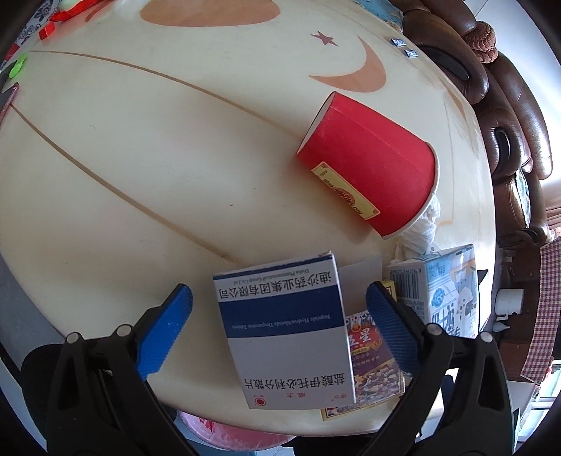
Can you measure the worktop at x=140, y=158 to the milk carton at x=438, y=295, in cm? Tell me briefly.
Roughly 20.5 centimeters.

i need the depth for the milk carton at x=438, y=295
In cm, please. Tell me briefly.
9.6 centimeters, roughly.

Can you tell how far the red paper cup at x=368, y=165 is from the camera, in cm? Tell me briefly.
About 11.1 centimeters.

